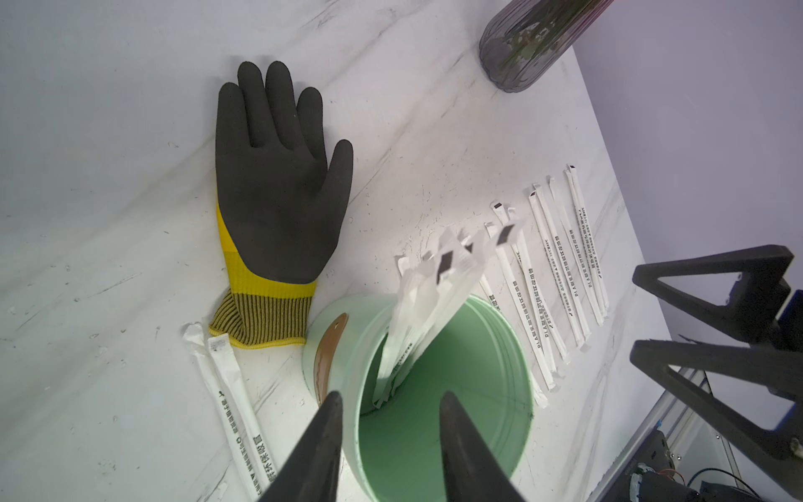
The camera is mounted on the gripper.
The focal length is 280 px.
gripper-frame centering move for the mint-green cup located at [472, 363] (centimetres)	6 to the right / 8 down
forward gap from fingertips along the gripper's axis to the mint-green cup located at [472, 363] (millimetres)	87
